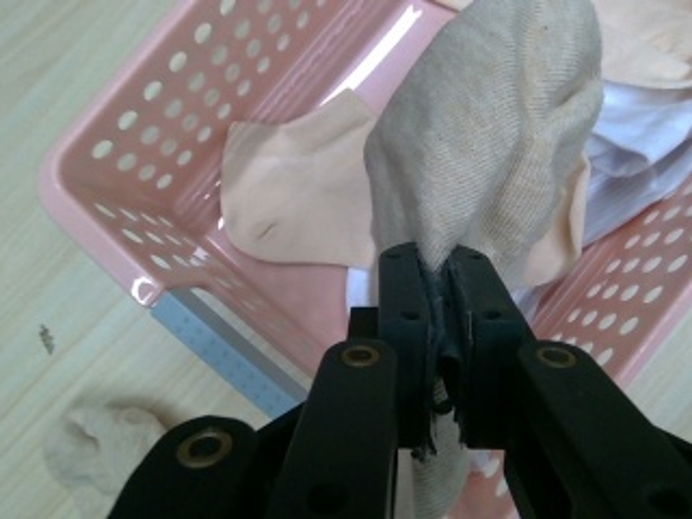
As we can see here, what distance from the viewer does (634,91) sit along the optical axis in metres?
0.22

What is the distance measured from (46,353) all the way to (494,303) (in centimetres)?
26.0

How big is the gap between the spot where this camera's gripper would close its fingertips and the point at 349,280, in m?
0.13

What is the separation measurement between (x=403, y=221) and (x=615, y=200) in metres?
0.15

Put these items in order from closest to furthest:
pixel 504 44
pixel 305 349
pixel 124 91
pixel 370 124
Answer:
pixel 504 44, pixel 124 91, pixel 305 349, pixel 370 124

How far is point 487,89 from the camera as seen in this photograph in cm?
10.4

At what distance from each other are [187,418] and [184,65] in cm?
17.1

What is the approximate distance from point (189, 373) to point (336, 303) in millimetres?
85

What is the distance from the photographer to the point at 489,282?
91mm

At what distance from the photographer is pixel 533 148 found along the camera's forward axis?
109 millimetres

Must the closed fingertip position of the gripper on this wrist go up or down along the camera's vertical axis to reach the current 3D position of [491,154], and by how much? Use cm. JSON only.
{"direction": "up", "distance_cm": 3.1}

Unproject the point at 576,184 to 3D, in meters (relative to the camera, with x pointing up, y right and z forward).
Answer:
(0.034, 0.105, 0.204)

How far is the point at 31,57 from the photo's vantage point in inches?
10.75

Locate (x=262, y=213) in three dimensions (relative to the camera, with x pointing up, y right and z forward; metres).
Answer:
(0.024, -0.042, 0.245)

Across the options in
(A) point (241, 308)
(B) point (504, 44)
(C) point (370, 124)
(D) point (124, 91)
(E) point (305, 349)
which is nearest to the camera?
(B) point (504, 44)

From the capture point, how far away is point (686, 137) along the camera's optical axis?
20.0 cm

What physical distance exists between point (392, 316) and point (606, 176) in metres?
0.18

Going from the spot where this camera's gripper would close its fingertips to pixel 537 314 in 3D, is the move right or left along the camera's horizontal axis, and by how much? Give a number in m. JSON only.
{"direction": "right", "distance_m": 0.076}

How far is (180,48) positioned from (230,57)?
29 mm

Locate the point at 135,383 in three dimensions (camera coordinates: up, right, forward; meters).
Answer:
(-0.065, -0.110, 0.256)

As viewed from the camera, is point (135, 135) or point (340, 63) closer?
point (135, 135)

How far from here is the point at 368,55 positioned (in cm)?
25.2

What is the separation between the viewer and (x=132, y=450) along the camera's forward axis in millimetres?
238

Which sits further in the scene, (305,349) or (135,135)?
(305,349)

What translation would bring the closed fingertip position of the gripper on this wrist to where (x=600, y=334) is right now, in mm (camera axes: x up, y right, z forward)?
(-23, 82, 68)

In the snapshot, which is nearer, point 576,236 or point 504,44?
point 504,44

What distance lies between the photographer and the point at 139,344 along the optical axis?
0.26 m
